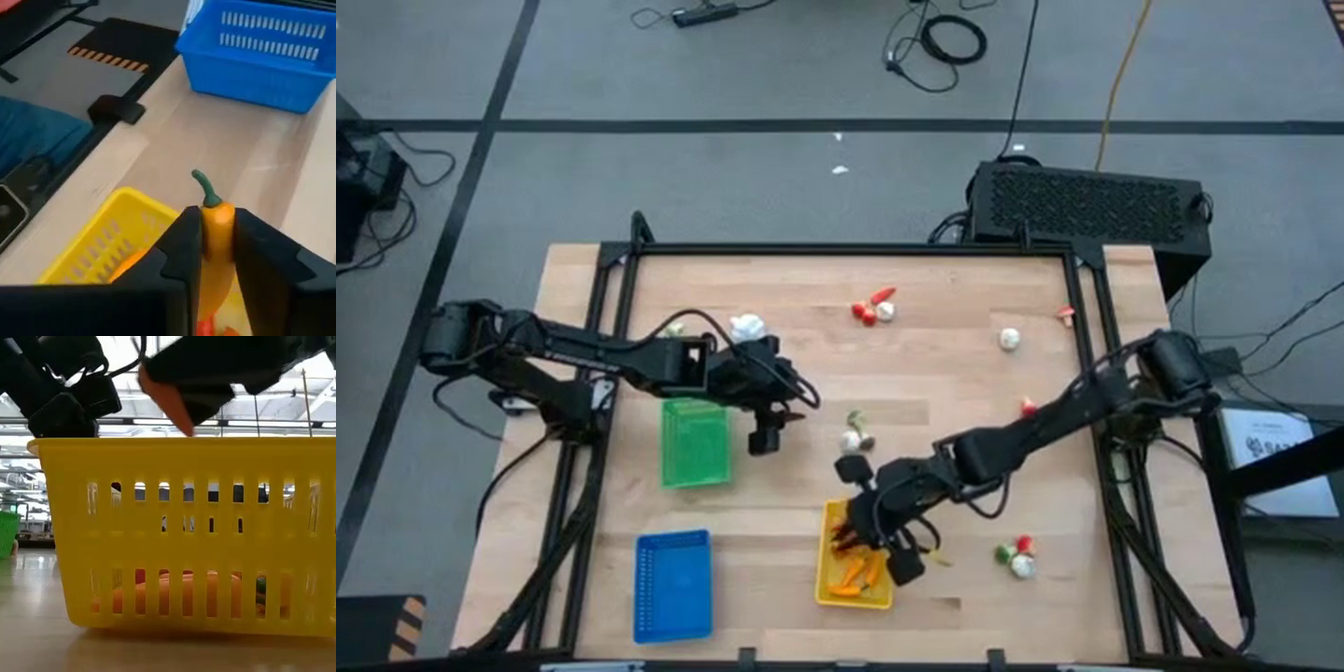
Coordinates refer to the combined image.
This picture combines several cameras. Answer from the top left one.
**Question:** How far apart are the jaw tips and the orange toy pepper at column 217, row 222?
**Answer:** 0.5 in.

